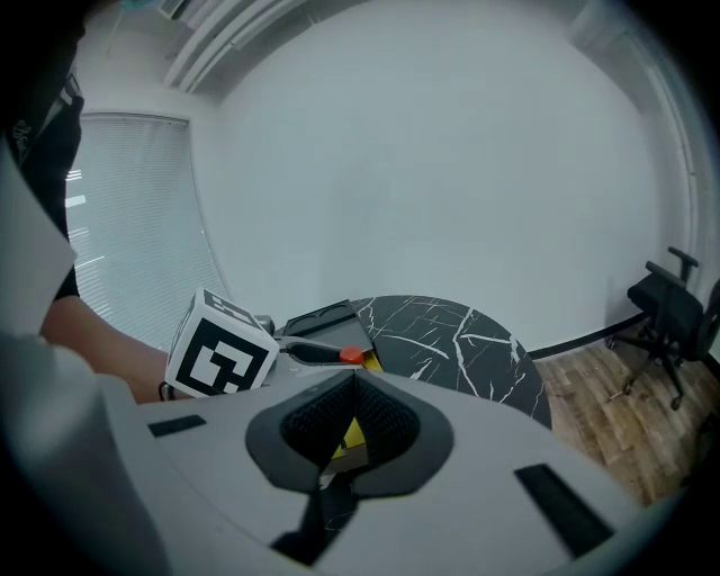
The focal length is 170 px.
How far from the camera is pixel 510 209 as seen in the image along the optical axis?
0.607 meters

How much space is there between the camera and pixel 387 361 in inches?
12.83

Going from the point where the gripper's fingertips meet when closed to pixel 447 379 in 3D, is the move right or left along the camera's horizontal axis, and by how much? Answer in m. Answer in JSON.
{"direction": "right", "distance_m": 0.148}

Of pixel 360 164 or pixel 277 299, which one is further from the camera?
pixel 277 299

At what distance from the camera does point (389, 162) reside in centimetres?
70.1

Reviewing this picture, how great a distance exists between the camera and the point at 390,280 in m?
0.910

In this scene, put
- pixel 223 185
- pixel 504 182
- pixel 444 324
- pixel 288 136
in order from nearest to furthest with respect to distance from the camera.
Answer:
pixel 444 324 → pixel 504 182 → pixel 288 136 → pixel 223 185

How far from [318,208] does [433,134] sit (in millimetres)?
689

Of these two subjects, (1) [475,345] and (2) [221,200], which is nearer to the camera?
(1) [475,345]

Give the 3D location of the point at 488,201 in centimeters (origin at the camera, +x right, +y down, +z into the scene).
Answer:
(59.5, -38.9, 63.0)

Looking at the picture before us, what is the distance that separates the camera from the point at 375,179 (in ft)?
2.462

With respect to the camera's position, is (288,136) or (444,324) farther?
(288,136)

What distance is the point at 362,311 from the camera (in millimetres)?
605

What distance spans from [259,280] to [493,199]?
4.883 ft

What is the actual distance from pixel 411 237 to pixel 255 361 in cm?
82.4

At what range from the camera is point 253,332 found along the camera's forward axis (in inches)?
4.32

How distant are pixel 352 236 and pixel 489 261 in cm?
71.6

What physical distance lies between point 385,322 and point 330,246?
604 mm

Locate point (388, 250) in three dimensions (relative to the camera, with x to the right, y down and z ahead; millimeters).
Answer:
(146, -183, 856)

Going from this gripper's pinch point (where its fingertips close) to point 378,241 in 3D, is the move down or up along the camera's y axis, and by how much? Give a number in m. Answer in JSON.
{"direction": "up", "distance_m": 0.282}

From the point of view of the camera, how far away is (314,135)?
0.739 m

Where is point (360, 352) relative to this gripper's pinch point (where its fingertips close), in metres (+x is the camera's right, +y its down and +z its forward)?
(0.007, 0.033, 0.105)

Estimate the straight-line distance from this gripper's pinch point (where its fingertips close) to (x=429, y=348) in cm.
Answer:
27.4

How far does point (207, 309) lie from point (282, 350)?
0.110m

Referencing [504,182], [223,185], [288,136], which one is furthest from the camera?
[223,185]

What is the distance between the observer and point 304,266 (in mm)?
1005

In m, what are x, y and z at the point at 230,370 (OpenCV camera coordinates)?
(-0.092, 0.060, 0.095)
